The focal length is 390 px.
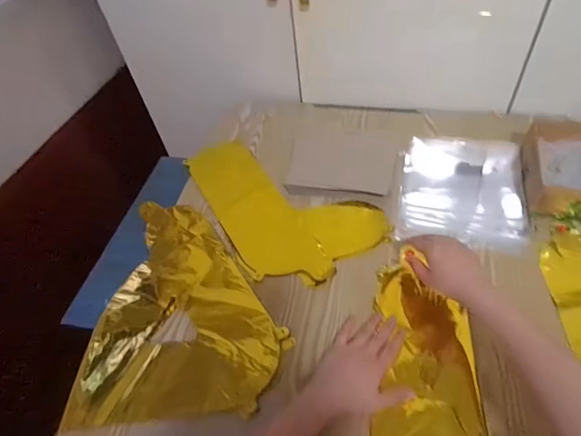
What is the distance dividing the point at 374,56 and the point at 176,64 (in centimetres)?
56.1

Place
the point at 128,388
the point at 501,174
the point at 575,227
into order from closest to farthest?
the point at 128,388, the point at 575,227, the point at 501,174

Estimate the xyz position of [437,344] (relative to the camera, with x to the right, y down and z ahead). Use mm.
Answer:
(208, 179, 534)

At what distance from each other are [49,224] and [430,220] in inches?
35.67

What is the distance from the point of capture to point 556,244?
1.998 feet

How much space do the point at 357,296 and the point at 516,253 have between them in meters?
0.263

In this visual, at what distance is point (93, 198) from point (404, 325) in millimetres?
900

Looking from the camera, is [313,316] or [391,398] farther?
[313,316]

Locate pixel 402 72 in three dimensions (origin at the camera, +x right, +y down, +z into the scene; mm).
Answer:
(245, -316, 846)

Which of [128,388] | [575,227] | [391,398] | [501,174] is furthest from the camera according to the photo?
[501,174]

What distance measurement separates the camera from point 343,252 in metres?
0.636

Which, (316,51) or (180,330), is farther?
(316,51)

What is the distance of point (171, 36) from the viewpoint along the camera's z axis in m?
1.064

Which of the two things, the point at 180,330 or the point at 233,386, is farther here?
the point at 180,330

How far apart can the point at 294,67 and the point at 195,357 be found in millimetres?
650

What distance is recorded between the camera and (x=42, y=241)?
0.988 metres

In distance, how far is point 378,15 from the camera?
0.778 metres

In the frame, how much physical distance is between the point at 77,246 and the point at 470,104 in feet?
3.391

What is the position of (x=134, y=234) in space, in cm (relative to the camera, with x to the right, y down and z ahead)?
(-30.2, 3.4, 77.2)

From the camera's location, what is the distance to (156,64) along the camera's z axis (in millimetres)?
1078

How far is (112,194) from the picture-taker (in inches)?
43.80

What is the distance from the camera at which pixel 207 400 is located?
0.509 m

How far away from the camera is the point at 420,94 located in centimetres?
86.3
